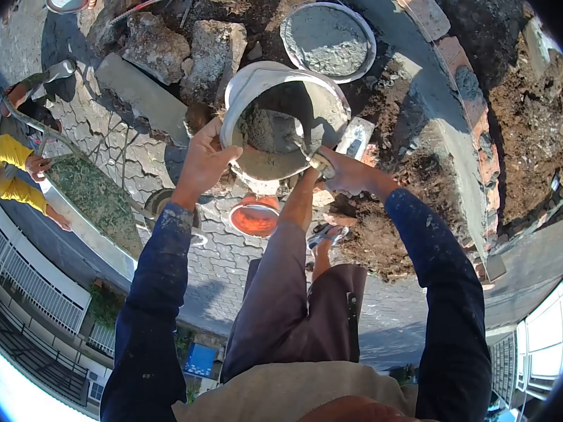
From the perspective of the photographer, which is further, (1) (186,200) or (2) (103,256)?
(2) (103,256)

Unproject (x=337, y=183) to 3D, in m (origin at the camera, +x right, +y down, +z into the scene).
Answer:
(0.110, -0.053, 0.412)

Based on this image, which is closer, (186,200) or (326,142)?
(186,200)

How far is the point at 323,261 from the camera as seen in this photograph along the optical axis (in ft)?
3.245

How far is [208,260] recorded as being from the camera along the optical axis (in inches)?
67.01

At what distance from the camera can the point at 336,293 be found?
628 mm

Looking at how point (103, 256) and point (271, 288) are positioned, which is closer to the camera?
point (271, 288)

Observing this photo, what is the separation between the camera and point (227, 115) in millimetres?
271

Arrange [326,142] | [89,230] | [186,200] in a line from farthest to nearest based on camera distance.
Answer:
[89,230], [326,142], [186,200]

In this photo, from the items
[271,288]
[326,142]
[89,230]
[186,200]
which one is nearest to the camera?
[186,200]

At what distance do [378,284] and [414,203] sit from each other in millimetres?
1524

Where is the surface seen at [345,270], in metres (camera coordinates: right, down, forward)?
(0.229, 0.210, 0.731)

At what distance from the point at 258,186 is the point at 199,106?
34.1cm

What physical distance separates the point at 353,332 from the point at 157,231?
494 mm

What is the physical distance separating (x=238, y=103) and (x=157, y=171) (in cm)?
104.1

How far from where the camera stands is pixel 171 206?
28.7 cm

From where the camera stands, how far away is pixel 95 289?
386.9cm

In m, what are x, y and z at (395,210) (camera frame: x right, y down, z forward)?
(0.197, 0.000, 0.339)

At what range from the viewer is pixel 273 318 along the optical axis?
449 millimetres

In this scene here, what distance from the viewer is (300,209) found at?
649 mm

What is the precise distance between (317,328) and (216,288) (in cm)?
196.9

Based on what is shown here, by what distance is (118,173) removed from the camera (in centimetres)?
106.5

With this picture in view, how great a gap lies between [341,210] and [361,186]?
694mm
